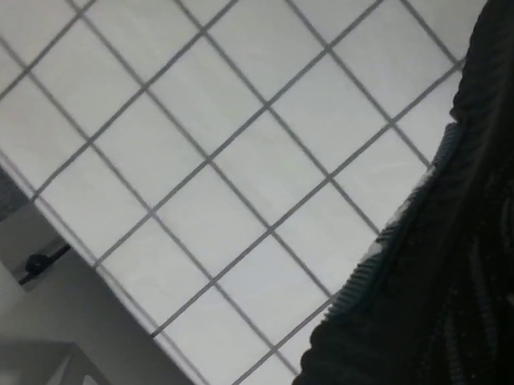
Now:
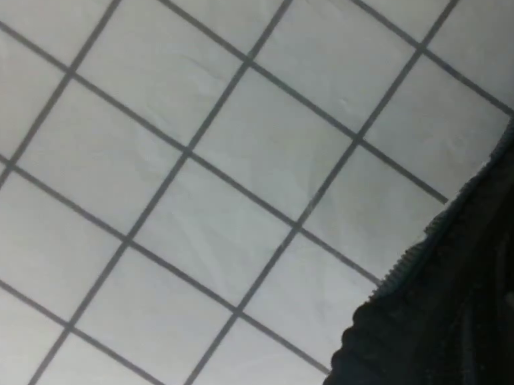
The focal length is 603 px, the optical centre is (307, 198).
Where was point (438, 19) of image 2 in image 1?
out of view
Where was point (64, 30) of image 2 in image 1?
out of view
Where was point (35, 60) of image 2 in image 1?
out of view
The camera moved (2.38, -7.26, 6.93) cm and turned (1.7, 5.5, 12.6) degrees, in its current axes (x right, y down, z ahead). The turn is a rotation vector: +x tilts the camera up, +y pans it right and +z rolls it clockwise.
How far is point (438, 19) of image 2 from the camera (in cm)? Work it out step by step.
Match in image 1: out of view, so can't triangulate
Depth ~ 21.9 cm
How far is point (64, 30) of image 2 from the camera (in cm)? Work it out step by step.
Match in image 1: out of view, so can't triangulate
Depth ~ 21.7 cm
